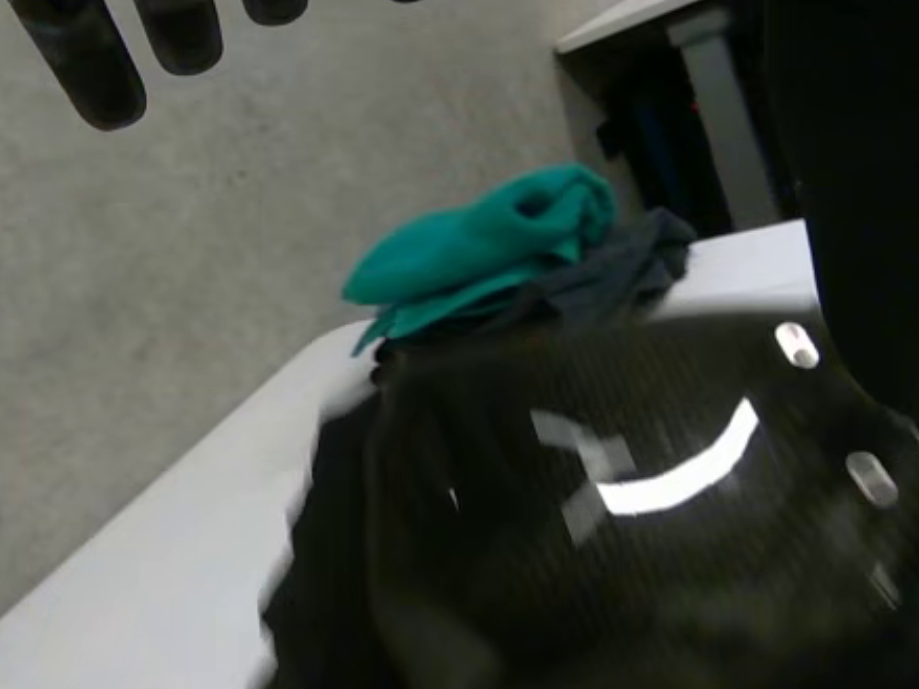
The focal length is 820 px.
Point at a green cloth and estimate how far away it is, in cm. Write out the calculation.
Location: (440, 267)
Edge pixels: (360, 303), (613, 202)
Apparent size = √((613 − 360)² + (303 − 202)²) = 272 px
Physical size ≈ 21.9 cm
Distance from the camera = focal length × physical size ÷ apparent size = 820 × 21.9 ÷ 272 = 66.0 cm
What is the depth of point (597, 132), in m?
1.821
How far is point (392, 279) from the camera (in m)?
0.642
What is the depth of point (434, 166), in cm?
126.3
